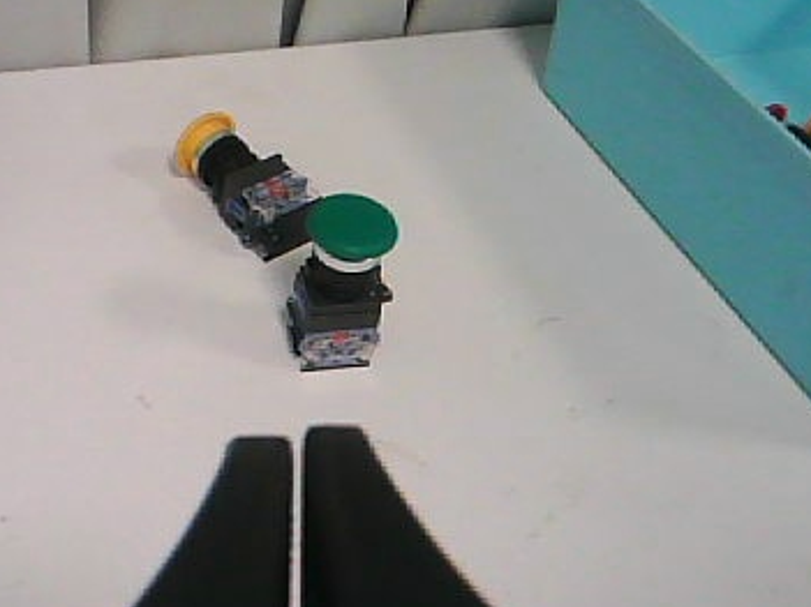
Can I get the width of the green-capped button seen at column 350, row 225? It's about 0.036 m across.
